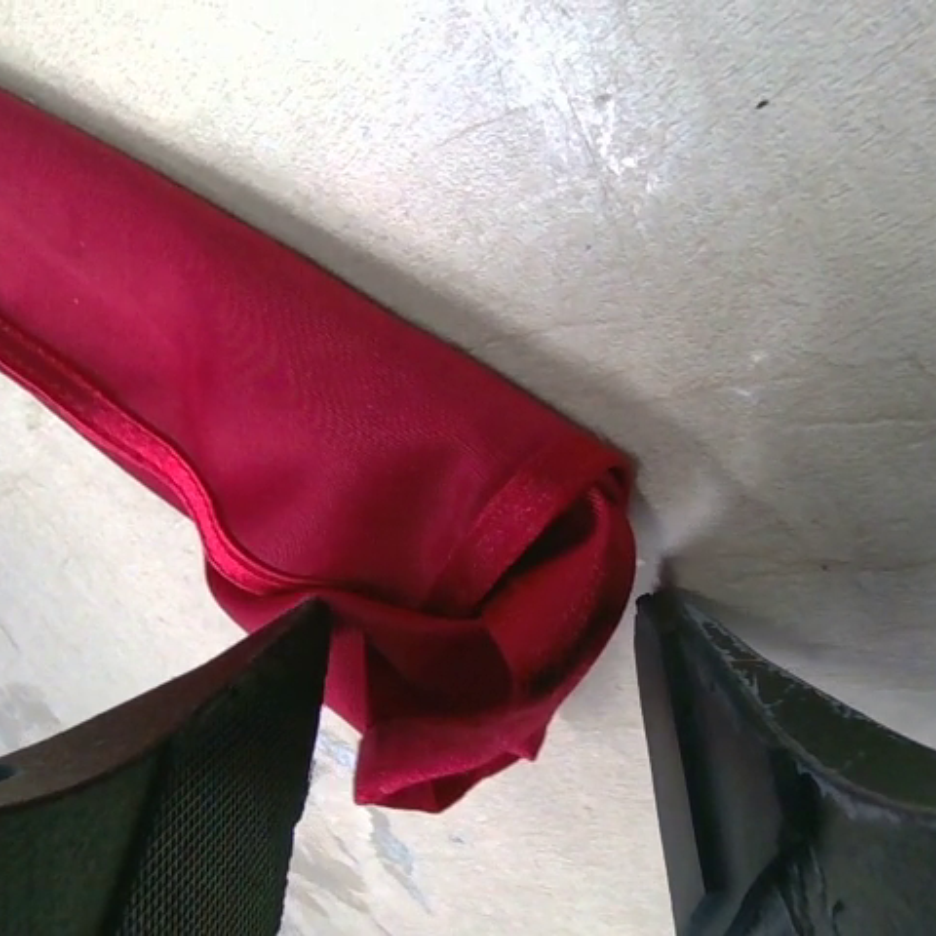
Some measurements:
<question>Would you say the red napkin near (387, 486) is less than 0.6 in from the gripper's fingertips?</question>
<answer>no</answer>
